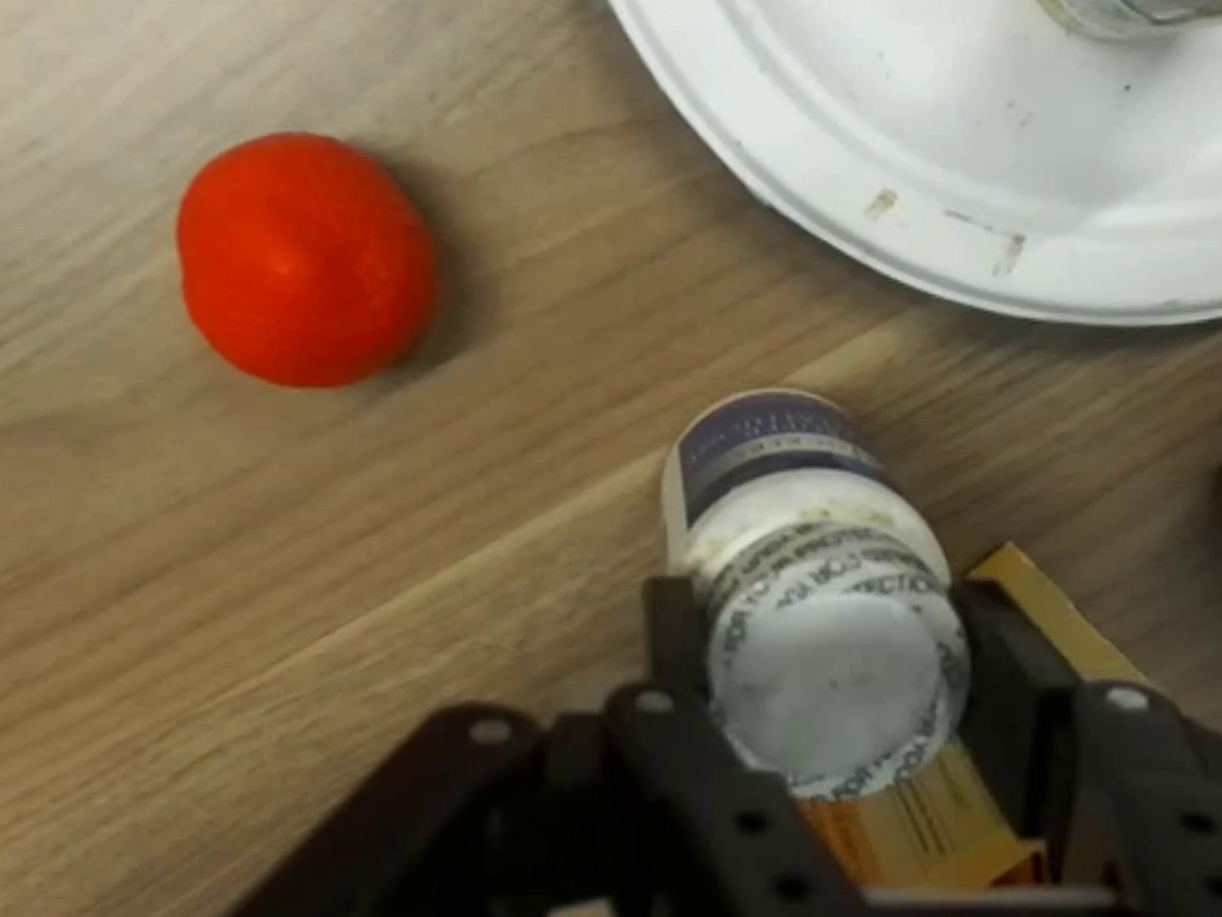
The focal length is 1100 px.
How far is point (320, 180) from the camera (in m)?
0.179
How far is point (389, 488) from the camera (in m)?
0.234
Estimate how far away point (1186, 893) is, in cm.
8.7
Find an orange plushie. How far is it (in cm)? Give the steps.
Position in the image: (305, 250)
Opposite edges: (291, 134), (323, 386)
Apparent size = sqrt((323 - 291)**2 + (386 - 134)**2) = 254 px
True size ~ 4.2 cm
Depth = focal length * true size / apparent size = 1100 * 4.2 / 254 = 18.2 cm
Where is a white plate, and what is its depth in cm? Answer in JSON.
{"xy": [1170, 180], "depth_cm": 20.9}
